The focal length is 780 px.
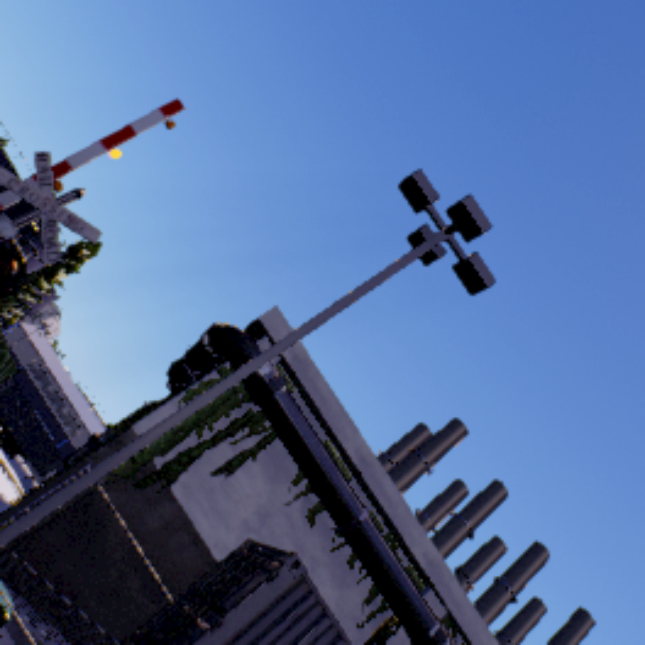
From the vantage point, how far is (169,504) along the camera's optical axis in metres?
26.2

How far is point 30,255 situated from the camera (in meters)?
68.5

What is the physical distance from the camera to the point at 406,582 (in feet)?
86.2

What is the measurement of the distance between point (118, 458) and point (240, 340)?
14.5 meters

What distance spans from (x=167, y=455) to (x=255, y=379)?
3.59 m

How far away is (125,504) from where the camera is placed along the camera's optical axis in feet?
84.7

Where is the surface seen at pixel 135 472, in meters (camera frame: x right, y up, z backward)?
(-5.41, -4.22, -25.40)

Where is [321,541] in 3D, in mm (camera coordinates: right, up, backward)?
(164, -6851, -27320)

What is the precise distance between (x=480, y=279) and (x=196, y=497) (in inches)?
613

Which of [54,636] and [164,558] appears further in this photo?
[164,558]

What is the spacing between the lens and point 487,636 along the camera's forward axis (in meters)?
27.4

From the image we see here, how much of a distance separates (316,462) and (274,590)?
1707 centimetres

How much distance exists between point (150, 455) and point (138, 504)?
1.59 metres

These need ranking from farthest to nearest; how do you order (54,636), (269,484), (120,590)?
1. (269,484)
2. (120,590)
3. (54,636)

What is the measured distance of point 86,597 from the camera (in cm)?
2519

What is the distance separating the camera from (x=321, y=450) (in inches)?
1028

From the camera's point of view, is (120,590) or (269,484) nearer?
(120,590)

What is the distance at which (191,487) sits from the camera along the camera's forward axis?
26429 mm

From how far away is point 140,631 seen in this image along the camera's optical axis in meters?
10.9

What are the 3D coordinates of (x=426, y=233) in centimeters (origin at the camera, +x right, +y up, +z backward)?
(198, 173, -1439)

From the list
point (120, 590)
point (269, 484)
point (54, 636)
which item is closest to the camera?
point (54, 636)

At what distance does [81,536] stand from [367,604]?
9.24 m
